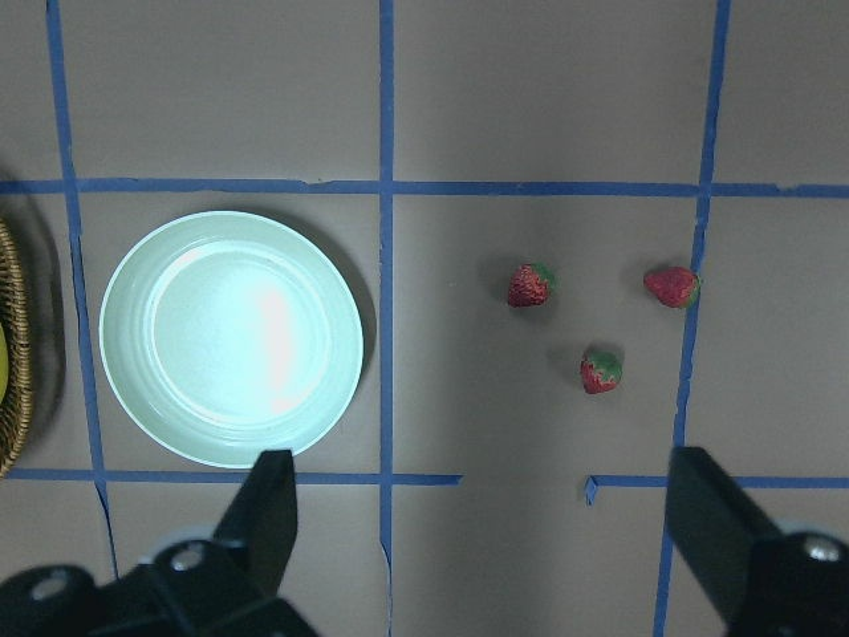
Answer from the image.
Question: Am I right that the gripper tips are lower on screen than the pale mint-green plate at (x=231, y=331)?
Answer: yes

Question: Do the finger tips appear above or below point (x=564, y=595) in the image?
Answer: above

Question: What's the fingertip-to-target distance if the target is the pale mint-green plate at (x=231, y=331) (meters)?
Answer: 0.368

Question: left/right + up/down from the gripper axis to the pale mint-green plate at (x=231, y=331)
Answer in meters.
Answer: left 0.178, then down 0.040

